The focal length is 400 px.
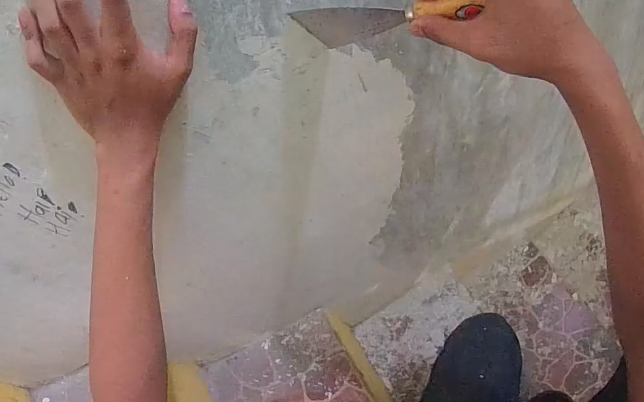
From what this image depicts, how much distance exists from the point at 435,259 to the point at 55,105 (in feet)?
2.788

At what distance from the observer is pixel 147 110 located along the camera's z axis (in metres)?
0.268

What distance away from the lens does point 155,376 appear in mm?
306

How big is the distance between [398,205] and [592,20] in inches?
18.71

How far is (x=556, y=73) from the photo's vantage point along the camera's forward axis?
203 mm

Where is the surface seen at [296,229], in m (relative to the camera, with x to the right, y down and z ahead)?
(-0.034, 0.040, 0.547)

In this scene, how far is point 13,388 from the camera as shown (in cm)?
55.9

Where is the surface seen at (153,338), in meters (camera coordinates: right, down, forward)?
(-0.140, 0.122, 0.307)

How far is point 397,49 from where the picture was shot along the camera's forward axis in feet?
1.277

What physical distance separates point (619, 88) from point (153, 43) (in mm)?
332

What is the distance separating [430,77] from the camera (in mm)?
443

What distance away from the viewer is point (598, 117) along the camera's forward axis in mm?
200

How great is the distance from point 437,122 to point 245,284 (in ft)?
1.195

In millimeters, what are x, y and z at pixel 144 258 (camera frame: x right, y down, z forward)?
(-140, 50, 296)

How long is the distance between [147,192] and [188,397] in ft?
1.898

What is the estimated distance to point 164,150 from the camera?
13.58 inches

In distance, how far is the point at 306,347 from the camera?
755 millimetres
